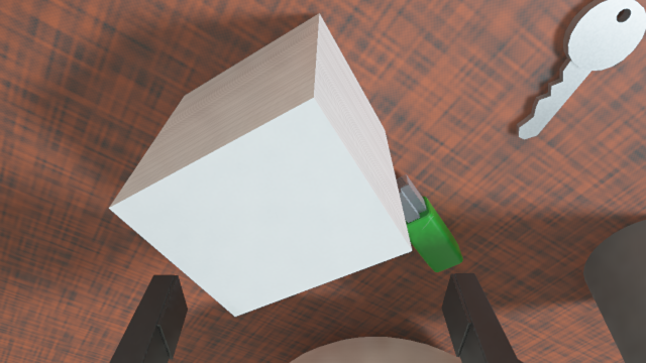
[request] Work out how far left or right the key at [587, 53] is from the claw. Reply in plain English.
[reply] Compared with the fingertips, the key at [587, 53] sits off to the side by 0.084m to the right.
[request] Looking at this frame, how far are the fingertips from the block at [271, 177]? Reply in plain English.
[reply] Distance from the claw tips to the block at [271, 177] is estimated at 0.071m.
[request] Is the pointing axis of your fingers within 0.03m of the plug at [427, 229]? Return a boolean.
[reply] False
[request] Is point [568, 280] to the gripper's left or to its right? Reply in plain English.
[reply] Point [568, 280] is positioned to the gripper's right.
